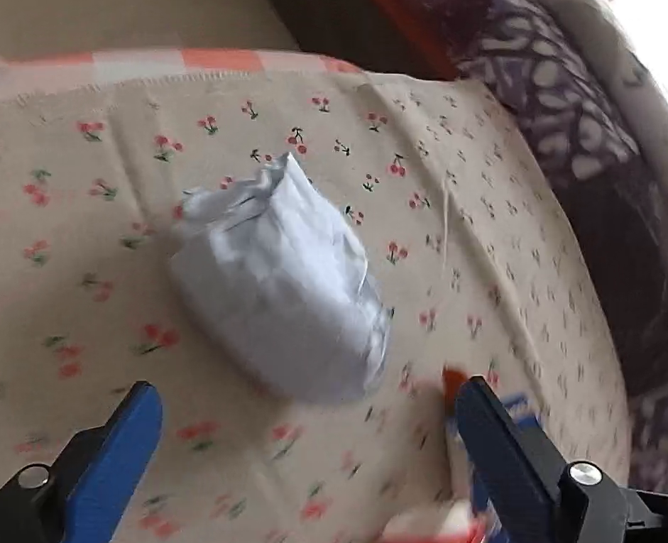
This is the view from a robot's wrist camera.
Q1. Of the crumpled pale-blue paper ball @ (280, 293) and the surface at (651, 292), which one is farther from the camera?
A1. The surface at (651, 292).

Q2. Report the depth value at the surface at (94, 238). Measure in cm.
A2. 17.4 cm.

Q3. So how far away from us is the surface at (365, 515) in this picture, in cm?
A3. 20.0 cm.

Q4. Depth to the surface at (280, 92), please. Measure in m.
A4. 0.264 m.

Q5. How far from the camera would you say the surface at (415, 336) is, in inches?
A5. 10.0 in.

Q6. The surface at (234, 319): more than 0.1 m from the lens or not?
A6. Yes.

